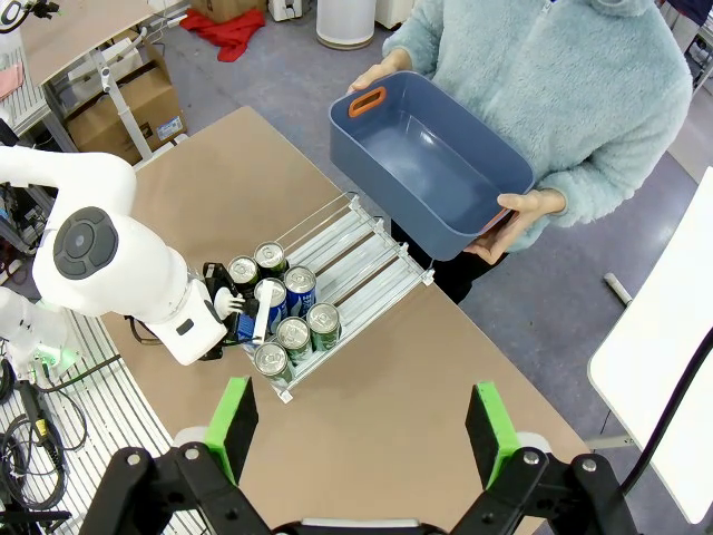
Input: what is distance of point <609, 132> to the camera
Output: 49.1 cm
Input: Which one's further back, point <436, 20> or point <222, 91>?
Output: point <222, 91>
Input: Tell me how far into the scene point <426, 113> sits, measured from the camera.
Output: 66.5 cm
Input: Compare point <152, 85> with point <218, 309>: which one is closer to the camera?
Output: point <218, 309>
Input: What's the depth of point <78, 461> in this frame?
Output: 72.0 cm
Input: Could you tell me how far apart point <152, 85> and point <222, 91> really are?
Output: 54.4 cm
